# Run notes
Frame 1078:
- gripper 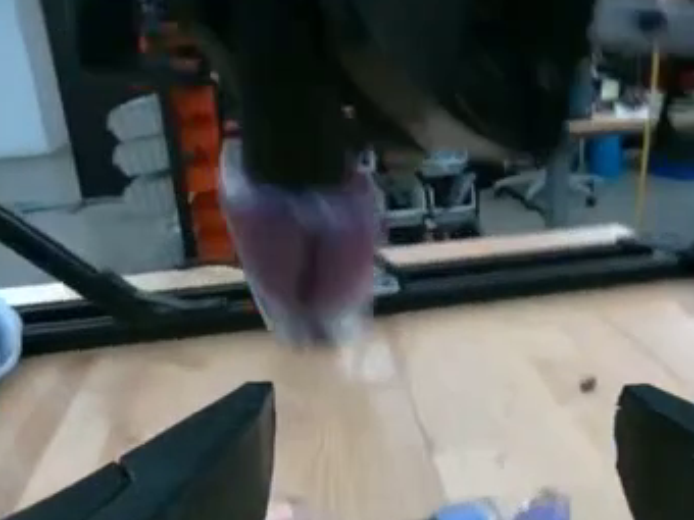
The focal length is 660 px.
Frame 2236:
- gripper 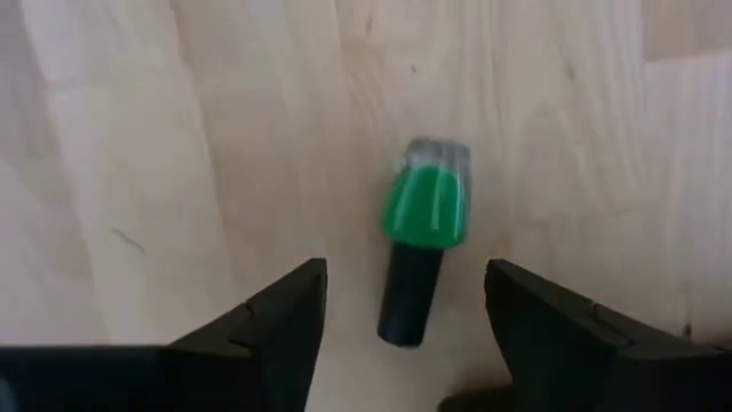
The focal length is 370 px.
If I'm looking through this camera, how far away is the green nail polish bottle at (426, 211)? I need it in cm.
10.4
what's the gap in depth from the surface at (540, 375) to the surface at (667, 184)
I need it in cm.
4.0
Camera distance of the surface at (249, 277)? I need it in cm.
12.0
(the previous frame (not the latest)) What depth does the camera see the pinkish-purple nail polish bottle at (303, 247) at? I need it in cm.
10.1
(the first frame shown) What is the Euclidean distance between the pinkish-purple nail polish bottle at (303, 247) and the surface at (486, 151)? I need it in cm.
4.8
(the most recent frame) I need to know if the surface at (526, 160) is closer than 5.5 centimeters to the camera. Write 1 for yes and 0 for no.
0
